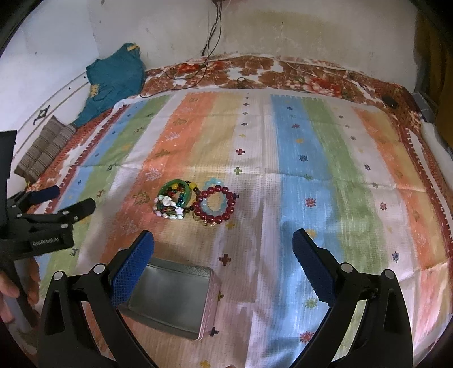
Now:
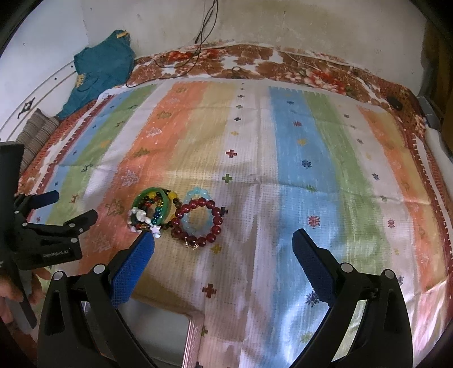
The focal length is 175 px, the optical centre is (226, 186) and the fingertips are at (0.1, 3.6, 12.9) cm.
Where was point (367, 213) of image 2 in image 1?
[358, 196]
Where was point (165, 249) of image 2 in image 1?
[187, 228]
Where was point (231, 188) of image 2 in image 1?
[241, 178]
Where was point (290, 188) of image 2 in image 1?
[289, 176]
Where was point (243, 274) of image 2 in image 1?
[253, 243]
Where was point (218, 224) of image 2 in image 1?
[231, 205]
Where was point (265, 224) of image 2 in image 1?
[270, 204]
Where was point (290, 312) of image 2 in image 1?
[294, 275]
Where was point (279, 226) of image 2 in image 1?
[281, 206]
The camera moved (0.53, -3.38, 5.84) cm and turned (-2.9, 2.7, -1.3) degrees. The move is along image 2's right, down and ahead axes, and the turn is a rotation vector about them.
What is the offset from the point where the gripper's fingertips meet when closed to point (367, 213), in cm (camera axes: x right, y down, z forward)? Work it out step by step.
Same point in image 1: (358, 196)
Lens distortion: too large to triangulate
Depth by eye ≈ 22.4 cm
Right of the camera ≈ 24.1 cm
Down from the camera ≈ 4.7 cm
From the fingertips = (right, down, depth) - fingertips = (24.1, 4.7, 22.4) - (0.1, 3.6, 12.9) = (24.0, 1.1, 9.5) cm
If I closed now, would that point be between the fingertips? no
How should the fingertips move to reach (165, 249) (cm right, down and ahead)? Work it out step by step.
Same point in image 1: (187, 228)
Lens distortion: too large to triangulate
Depth by eye ≈ 21.9 cm
Right of the camera ≈ -8.4 cm
Down from the camera ≈ 8.7 cm
From the fingertips = (right, down, depth) - fingertips = (-8.4, 8.7, 21.9) - (0.1, 3.6, 12.9) = (-8.5, 5.1, 9.0) cm
If I closed now, would that point be between the fingertips? no
